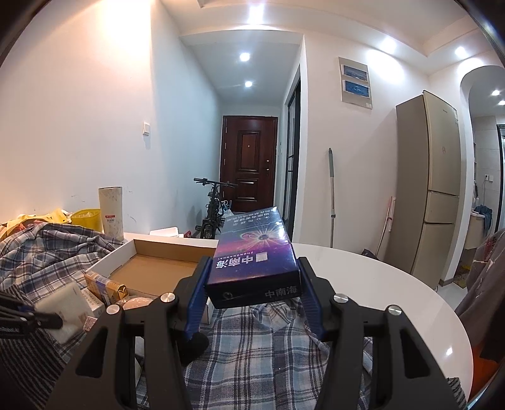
<question>How wide does the hand have to open to take the dark blue box at x=255, y=268 in meters? No need to be exact. Digits only.</question>
<answer>0.05</answer>
